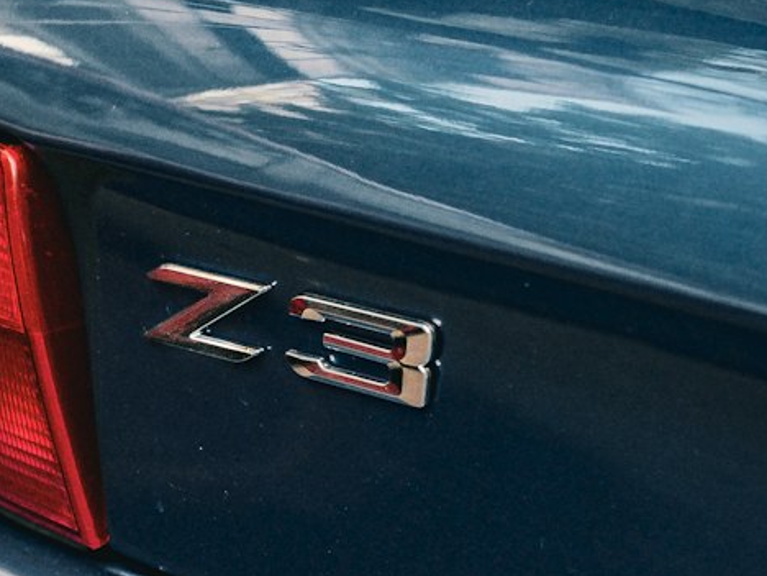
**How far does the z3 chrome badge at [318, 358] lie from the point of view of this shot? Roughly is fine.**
~1.8 m

